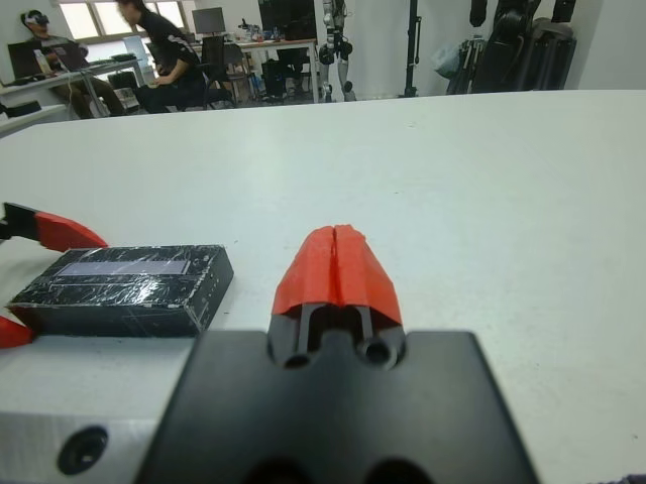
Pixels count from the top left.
Pick the nearer of the point at (18,109) and the point at (167,333).

The point at (167,333) is closer.

Measure the point at (402,285) to the point at (167,333), straight line. Answer in centimetres.

13.5 cm or so.

From where the camera stands, is the point at (218,287) or the point at (119,98) closer?

Closer: the point at (218,287)

how far is it the point at (509,387) to the point at (218,287)
Answer in centimetres.

15.9 cm

From where this photo was taken, how far away is the point at (509,387) (centimetres)?

Approximately 12.8 cm.

Based on this photo, what's the distance between the point at (240,89) and the point at (119,98) (centimetres)?

Best guess: 104.0 cm.

Depth to the point at (402,285), please. Answer in centimetres.

It's 18.2 cm away.

Distance of the point at (240,89) from the lens (centimetres)?

293.7 cm.

